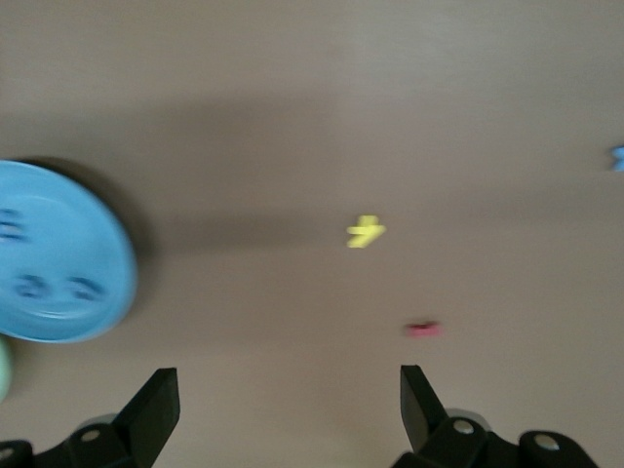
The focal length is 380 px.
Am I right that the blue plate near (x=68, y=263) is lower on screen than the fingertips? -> No.
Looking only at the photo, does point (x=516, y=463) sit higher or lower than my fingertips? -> Point (x=516, y=463) is lower in the photo.
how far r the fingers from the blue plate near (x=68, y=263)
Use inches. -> The Euclidean distance from the gripper fingertips to the blue plate near (x=68, y=263) is 13.5in.
